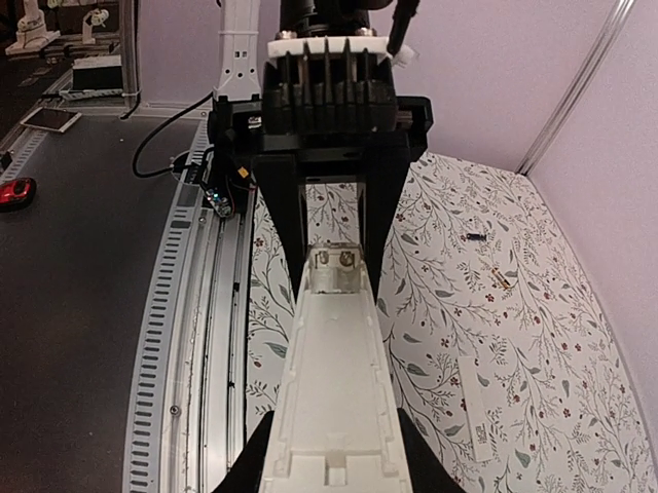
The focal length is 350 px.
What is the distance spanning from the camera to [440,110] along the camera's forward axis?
74.9 centimetres

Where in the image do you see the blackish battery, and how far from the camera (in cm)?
[474, 236], 61.3 cm

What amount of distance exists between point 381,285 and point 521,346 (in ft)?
0.825

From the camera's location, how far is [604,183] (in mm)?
629

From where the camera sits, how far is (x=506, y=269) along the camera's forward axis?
0.587 metres

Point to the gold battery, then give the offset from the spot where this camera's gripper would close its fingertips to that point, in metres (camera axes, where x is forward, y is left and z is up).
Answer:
(501,277), offset (0.472, -0.298, -0.006)

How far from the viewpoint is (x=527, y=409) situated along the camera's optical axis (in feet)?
1.355

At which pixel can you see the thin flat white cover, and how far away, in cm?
[478,406], 40.2 cm

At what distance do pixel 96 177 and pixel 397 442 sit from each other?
61.4cm

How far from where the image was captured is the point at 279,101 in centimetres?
8.3

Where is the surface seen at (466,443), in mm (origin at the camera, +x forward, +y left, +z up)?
(368, -169, -248)

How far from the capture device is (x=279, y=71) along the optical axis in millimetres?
86

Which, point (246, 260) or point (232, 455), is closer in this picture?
point (232, 455)

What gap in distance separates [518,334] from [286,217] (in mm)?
493

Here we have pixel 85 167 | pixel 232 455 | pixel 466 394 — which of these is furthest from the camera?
pixel 85 167

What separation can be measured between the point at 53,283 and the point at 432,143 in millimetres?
829

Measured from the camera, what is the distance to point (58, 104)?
599 millimetres

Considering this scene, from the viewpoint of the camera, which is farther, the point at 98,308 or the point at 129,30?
the point at 129,30

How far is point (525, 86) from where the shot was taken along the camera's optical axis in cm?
70.1

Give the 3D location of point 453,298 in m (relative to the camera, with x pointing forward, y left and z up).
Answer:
(0.513, -0.189, -0.083)
